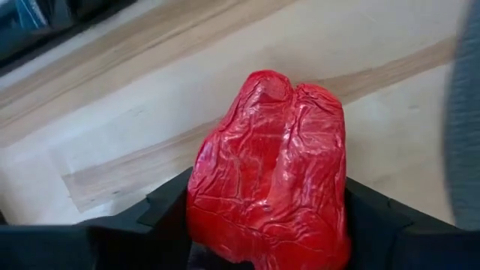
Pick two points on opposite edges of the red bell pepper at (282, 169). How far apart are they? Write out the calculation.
True size ~ 5.1 cm
Edge pixels: (193, 169), (345, 169)
Apparent size = 345 - 193 = 152 px
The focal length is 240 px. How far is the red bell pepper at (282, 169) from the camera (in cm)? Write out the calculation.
Depth = focal length * true size / apparent size = 240 * 5.1 / 152 = 8.1 cm
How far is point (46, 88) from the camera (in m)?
0.140
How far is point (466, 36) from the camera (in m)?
0.114
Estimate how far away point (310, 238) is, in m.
0.072
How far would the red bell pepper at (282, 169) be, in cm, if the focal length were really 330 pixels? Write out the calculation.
Depth = focal length * true size / apparent size = 330 * 5.1 / 152 = 11.1 cm
